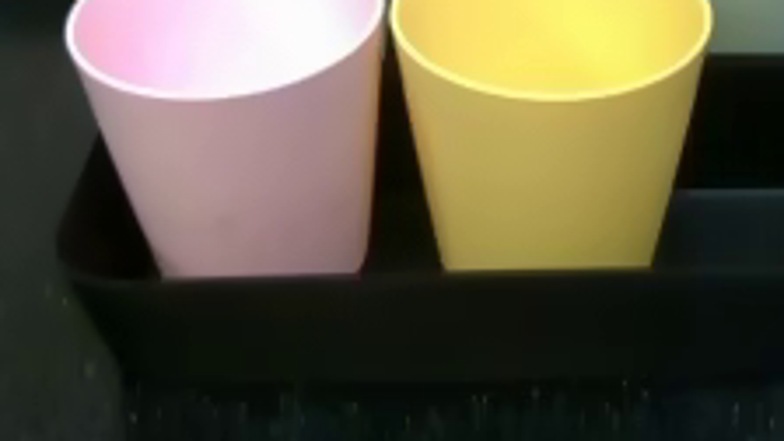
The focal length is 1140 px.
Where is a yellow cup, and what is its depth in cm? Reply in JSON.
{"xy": [554, 26], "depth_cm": 33.9}
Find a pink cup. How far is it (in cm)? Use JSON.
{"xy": [222, 33], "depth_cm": 33.2}
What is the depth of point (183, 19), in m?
0.33
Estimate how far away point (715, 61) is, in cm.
35.0
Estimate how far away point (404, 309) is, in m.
0.29
